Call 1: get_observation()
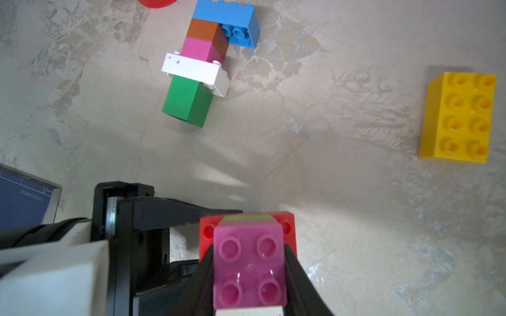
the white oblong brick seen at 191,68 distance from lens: 18.1cm
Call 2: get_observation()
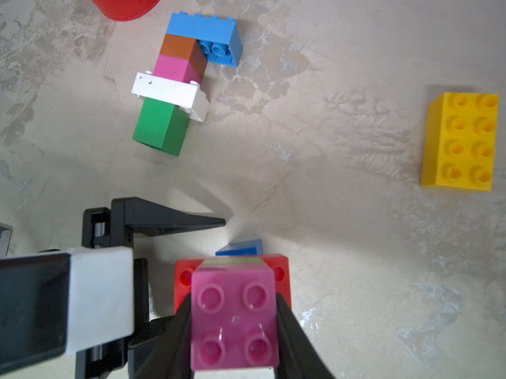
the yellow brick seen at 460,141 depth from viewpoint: 16.4cm
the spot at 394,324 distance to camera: 18.0cm
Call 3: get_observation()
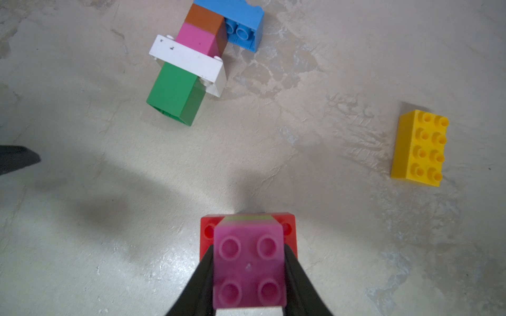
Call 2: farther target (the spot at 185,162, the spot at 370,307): the spot at 185,162
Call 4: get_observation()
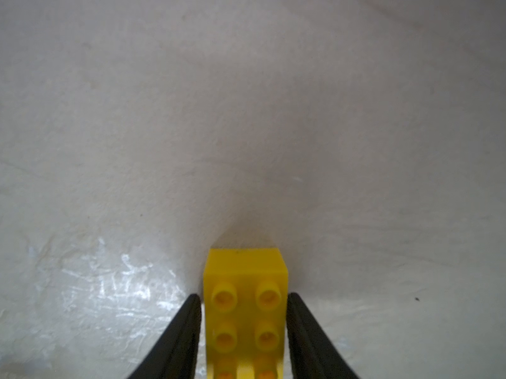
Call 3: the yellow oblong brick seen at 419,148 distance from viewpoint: 16.6cm
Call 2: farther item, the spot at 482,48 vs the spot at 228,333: the spot at 482,48
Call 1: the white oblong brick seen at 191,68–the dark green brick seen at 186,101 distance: 3.2cm
